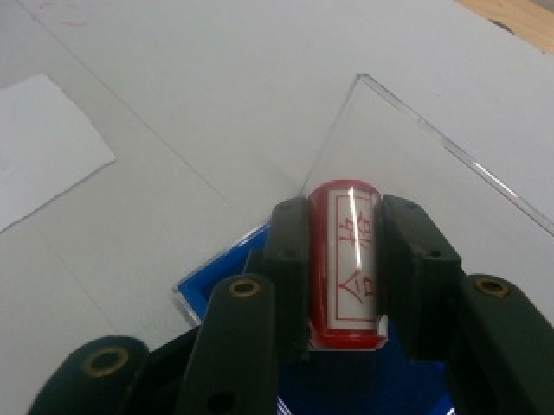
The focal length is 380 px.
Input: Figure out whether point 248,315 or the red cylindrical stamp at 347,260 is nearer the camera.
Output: point 248,315
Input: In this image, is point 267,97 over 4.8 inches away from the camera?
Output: yes
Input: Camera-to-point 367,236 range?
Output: 4 inches
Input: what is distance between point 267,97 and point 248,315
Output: 10 inches
